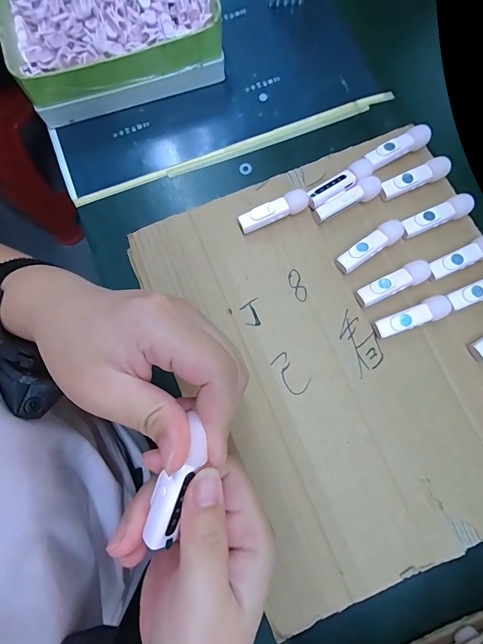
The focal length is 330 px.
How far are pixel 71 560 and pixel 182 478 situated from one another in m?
0.144

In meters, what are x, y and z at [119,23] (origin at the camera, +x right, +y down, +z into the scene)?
(-0.131, -0.319, 0.356)

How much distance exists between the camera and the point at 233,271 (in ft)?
0.985

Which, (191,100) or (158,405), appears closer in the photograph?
(158,405)

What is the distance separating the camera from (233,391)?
0.152 metres

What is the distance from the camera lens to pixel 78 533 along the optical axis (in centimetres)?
23.5

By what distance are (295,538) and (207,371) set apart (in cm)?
19.7

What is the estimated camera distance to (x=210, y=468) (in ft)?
0.498

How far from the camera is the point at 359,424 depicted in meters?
0.272

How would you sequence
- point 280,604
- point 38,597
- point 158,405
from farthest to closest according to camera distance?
point 280,604 > point 38,597 > point 158,405

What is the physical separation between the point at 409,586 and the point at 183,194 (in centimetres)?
47.7

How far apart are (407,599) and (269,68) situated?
60.2cm

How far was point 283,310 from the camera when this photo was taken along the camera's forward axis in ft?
0.962

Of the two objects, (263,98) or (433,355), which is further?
(263,98)

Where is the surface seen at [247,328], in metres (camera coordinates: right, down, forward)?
(0.005, 0.006, 0.291)

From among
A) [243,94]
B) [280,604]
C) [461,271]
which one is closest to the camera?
[280,604]

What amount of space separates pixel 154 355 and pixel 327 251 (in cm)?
21.2

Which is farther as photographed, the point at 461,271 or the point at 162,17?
the point at 162,17

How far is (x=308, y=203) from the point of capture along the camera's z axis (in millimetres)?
300

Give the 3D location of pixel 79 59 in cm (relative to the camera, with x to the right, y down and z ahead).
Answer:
(-17.7, -28.6, 36.3)

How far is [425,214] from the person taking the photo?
28.9 cm

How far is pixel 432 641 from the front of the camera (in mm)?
292

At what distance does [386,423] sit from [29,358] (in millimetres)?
272
